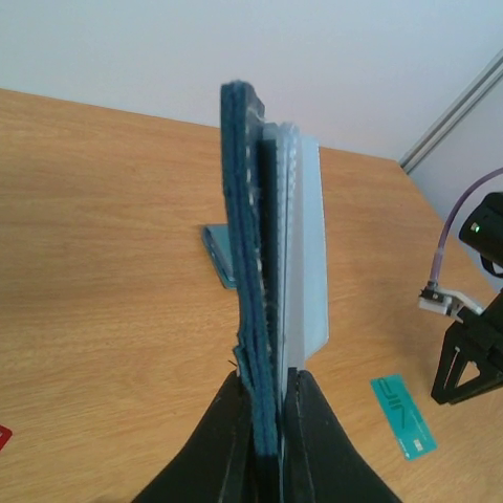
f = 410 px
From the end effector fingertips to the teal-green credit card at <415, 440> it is 399 mm.
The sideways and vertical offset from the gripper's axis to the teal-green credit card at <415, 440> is 150 mm to the right and 293 mm down.
